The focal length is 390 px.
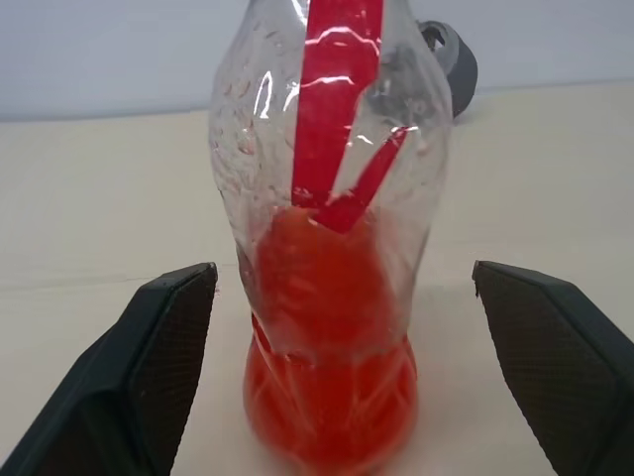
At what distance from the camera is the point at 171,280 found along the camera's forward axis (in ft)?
0.263

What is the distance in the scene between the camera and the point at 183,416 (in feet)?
0.245

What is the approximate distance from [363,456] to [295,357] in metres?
0.038

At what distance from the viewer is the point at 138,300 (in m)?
0.072

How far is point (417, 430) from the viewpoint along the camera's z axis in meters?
0.124

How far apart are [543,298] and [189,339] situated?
7.0cm

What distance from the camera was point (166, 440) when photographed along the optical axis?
0.222 ft

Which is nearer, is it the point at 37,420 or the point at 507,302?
the point at 37,420

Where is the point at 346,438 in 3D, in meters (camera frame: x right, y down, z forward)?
(0.009, 0.058, 0.114)

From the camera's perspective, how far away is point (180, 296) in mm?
76

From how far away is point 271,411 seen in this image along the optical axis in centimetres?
12.1

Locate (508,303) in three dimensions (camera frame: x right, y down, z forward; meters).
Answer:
(0.042, 0.014, 0.086)

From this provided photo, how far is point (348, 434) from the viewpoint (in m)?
0.114

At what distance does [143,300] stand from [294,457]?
2.94 inches
